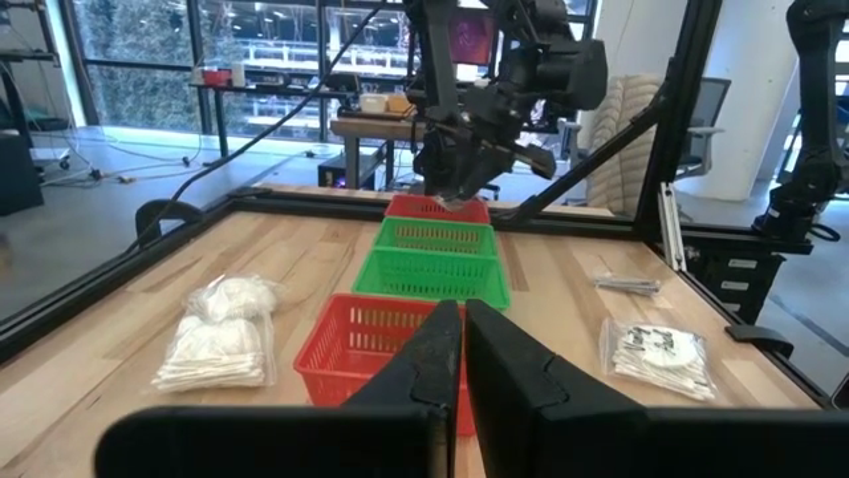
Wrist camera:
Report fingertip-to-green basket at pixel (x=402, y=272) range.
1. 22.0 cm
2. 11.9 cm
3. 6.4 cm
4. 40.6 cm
4
